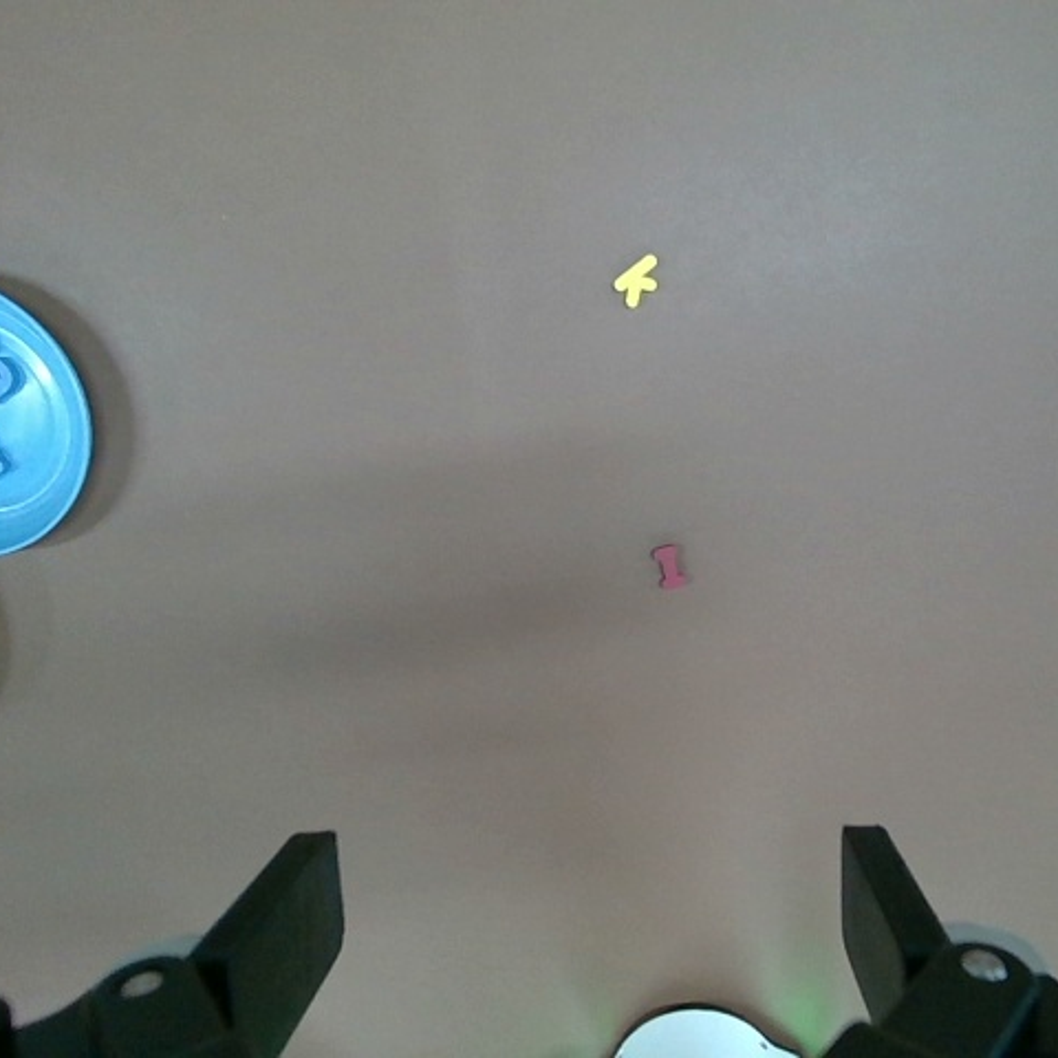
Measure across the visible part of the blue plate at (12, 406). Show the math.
Physical size ≈ 17.3 cm
Edge pixels: (14, 303), (14, 549)
Apparent size = 549 − 303 = 246 px
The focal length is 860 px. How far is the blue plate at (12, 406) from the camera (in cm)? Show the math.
Depth = focal length × physical size ÷ apparent size = 860 × 17.3 ÷ 246 = 60.5 cm
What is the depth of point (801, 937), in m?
0.710
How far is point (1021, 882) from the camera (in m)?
0.696
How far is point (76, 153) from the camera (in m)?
0.566
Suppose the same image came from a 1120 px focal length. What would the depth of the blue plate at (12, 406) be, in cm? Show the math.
Depth = focal length × physical size ÷ apparent size = 1120 × 17.3 ÷ 246 = 78.8 cm
